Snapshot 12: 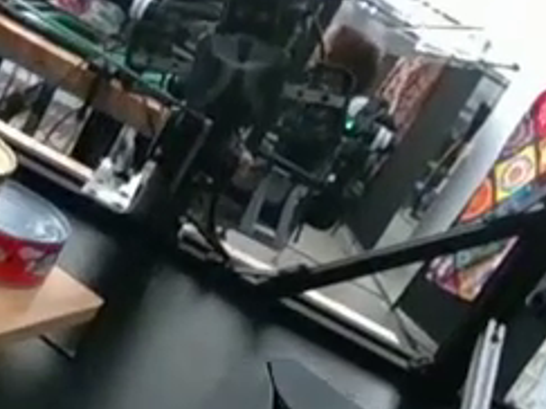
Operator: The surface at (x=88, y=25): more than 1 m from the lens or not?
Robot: yes
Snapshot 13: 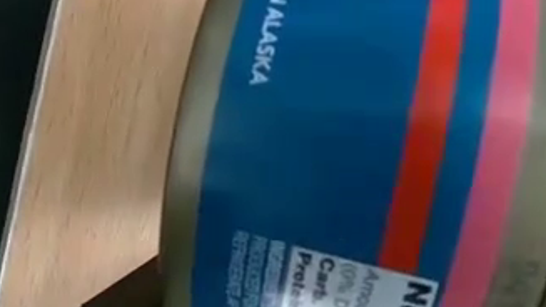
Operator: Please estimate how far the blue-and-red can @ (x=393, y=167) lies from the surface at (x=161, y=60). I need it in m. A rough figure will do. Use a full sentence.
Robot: In the real scene, the blue-and-red can @ (x=393, y=167) and the surface at (x=161, y=60) are separated by 0.1 m, point to point.
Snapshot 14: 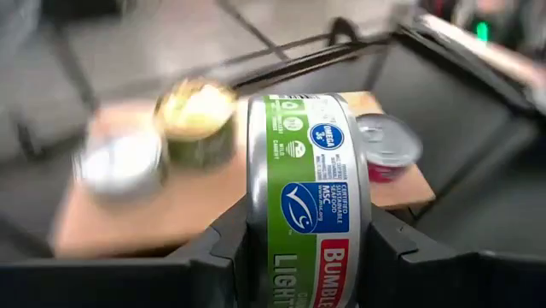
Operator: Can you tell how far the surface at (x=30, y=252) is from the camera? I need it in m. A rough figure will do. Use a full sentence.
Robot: The image puts the surface at (x=30, y=252) at a depth of 0.3 m.
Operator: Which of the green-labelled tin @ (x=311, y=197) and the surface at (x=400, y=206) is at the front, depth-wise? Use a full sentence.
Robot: Comparing the green-labelled tin @ (x=311, y=197) with the surface at (x=400, y=206), the nearer to the camera is the green-labelled tin @ (x=311, y=197).
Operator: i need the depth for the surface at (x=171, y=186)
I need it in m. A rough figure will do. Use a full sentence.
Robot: The surface at (x=171, y=186) has a depth from the camera of 0.3 m.
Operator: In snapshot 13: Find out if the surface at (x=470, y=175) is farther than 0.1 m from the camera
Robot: no
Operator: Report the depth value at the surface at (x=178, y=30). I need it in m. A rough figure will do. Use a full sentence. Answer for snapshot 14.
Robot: The camera depth at the surface at (x=178, y=30) is 2.4 m.
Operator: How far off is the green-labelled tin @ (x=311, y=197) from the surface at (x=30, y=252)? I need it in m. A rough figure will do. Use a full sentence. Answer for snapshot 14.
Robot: The surface at (x=30, y=252) and the green-labelled tin @ (x=311, y=197) sit about 0.4 m from each other.
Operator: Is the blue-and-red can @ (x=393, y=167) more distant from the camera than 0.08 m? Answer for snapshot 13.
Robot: no
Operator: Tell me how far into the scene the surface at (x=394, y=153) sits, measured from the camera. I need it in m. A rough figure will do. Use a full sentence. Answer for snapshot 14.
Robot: The estimated depth of the surface at (x=394, y=153) from the camera is 0.3 m.
